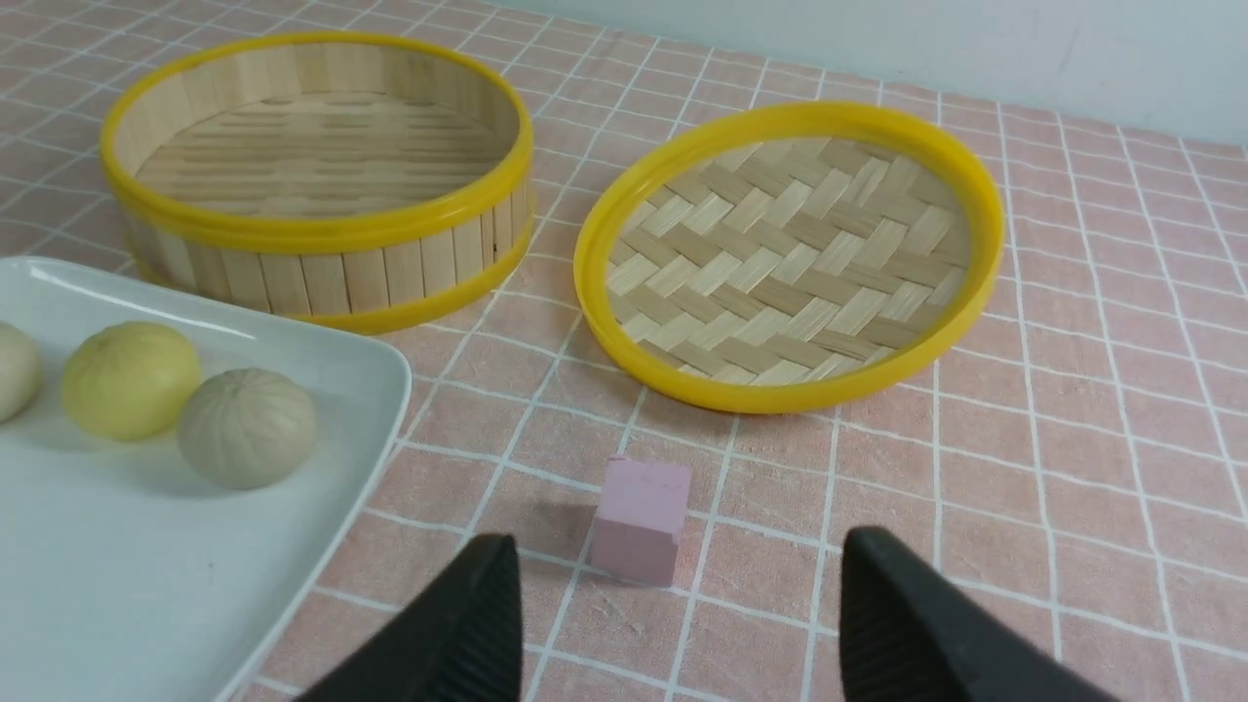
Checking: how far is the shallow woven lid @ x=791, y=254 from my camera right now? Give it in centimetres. About 49.4 centimetres.
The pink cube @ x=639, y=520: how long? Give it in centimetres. About 4.7 centimetres.
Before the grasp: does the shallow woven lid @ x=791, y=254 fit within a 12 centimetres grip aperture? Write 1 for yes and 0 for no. 0
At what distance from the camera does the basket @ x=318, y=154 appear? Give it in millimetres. About 530 millimetres.
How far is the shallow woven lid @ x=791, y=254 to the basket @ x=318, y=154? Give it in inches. About 11.3 inches.
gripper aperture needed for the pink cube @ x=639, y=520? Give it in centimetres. About 3.4 centimetres.
